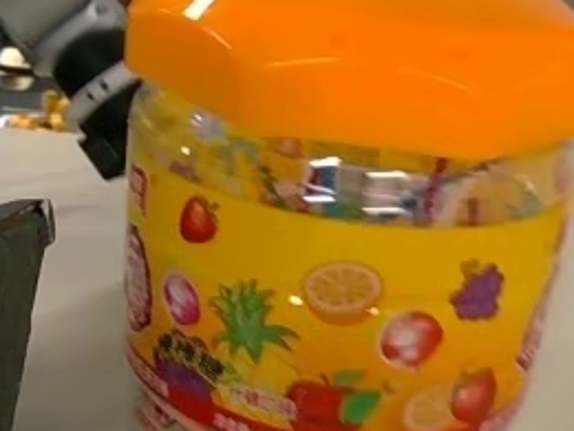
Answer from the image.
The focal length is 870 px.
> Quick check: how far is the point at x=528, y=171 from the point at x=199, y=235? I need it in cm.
9.3 centimeters
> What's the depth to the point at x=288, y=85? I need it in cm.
21.5 centimeters
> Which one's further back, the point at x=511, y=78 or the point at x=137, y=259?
the point at x=137, y=259
